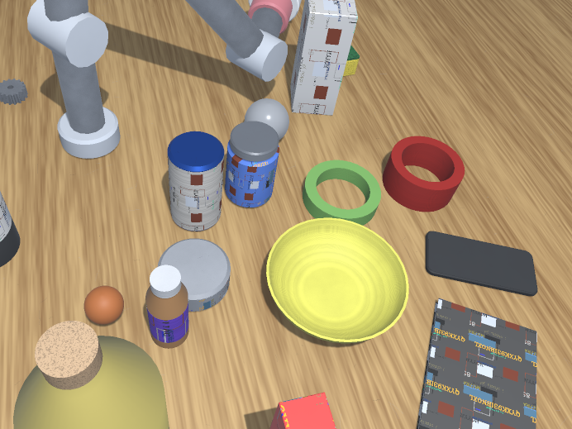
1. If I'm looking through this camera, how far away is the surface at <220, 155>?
Depth: 61.9 centimeters.
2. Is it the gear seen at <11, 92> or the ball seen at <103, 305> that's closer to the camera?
The nearer one is the ball.
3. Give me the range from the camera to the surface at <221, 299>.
Looks like 63.3 centimeters.
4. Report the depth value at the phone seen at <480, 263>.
It's roughly 71.5 centimeters from the lens.
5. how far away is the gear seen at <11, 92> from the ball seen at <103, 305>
Around 41.3 centimeters.
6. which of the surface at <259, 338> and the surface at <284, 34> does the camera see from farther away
The farther one is the surface at <284, 34>.
